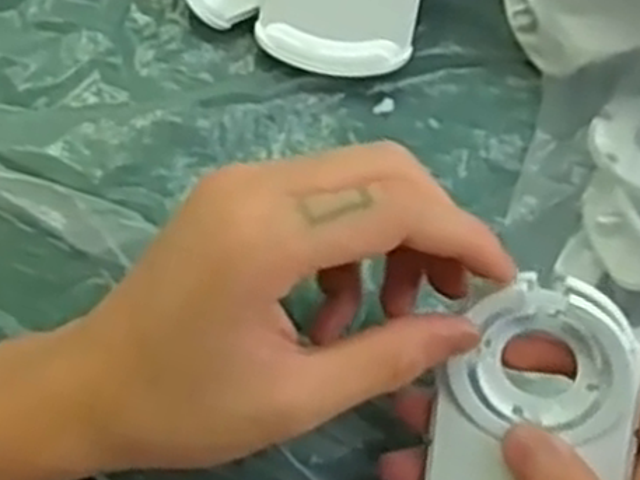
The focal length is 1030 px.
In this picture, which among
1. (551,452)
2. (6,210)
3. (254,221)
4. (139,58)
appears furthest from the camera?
(139,58)

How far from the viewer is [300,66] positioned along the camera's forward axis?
0.396 metres

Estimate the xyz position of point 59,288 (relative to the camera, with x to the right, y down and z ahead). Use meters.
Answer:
(-0.093, 0.017, 0.359)

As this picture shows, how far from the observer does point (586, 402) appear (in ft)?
0.989

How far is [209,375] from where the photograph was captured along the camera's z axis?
0.900 ft

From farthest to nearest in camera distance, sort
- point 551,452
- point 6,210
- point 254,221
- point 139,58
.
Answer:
point 139,58, point 6,210, point 551,452, point 254,221

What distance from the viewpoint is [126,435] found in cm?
28.4

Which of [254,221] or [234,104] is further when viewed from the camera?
[234,104]

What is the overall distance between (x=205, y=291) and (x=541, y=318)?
3.91 inches

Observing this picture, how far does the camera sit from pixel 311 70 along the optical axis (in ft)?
1.306

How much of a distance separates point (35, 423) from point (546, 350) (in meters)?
0.149

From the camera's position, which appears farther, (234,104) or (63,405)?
(234,104)

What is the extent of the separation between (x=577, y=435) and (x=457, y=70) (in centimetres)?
16.6

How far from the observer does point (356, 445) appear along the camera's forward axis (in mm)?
351

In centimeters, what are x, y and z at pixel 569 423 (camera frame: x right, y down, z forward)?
(7.1, 5.3, 30.4)

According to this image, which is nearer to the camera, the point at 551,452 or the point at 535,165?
the point at 551,452

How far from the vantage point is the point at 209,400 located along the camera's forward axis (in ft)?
0.911

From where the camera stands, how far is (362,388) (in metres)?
0.286

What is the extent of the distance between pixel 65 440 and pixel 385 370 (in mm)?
92

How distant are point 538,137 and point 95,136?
0.531ft

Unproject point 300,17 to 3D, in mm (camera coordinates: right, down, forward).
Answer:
(-8, -85, 393)

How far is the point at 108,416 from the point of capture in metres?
0.281

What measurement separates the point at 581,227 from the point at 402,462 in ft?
0.382
